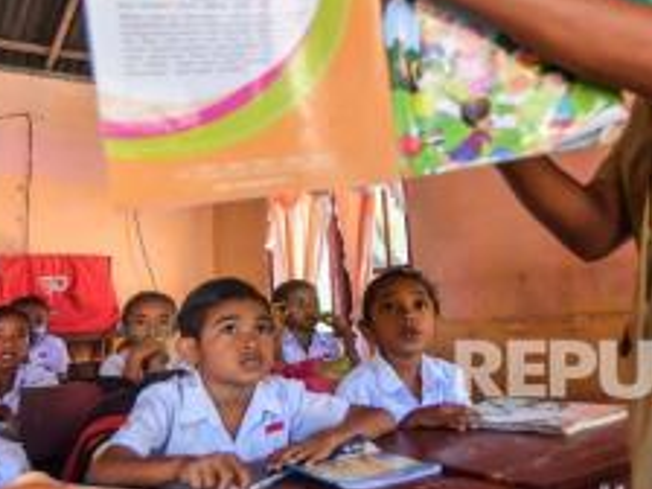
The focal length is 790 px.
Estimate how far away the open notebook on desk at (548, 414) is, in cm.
202.1
